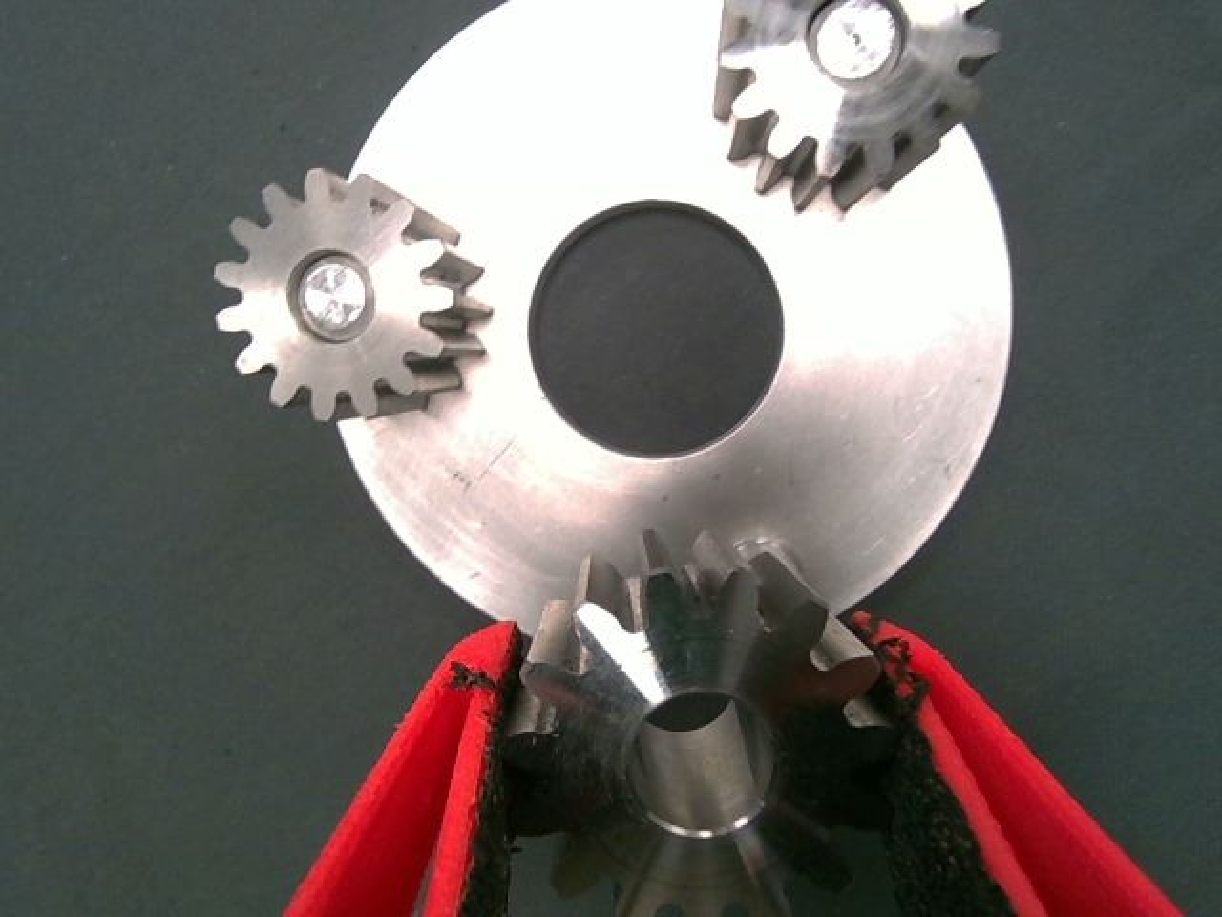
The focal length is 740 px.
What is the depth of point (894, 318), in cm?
14.2
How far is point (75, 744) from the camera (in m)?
0.177
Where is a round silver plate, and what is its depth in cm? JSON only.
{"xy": [566, 109], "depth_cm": 14.1}
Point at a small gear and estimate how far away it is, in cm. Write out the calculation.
Location: (354, 281)
Endpoints: (231, 232), (460, 377)
Span in the image = √((460 - 231)² + (377 - 232)²) = 271 px
Physical span ≈ 4.7 cm
Distance = focal length × physical span / span in the image = 740 × 4.7 / 271 = 12.8 cm
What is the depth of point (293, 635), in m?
0.168
